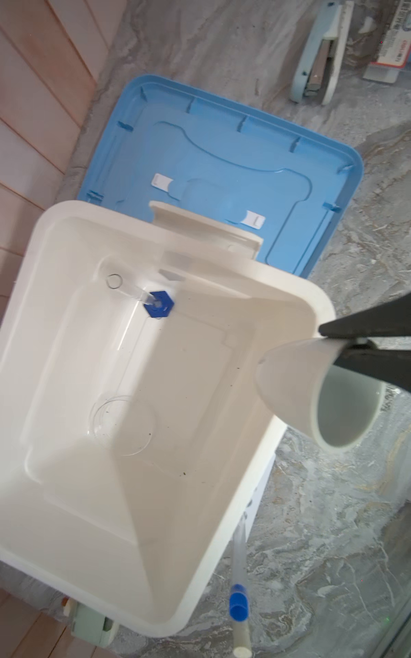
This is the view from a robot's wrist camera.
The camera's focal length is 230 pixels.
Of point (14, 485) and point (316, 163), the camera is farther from point (316, 163).
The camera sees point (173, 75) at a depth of 332 millimeters.
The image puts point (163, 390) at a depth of 359 millimeters.
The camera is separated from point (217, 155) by 325 millimeters.
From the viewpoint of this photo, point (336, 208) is 309 millimeters away.
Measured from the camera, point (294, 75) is 313 millimeters away.
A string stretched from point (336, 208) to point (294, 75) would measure 191 millimeters.
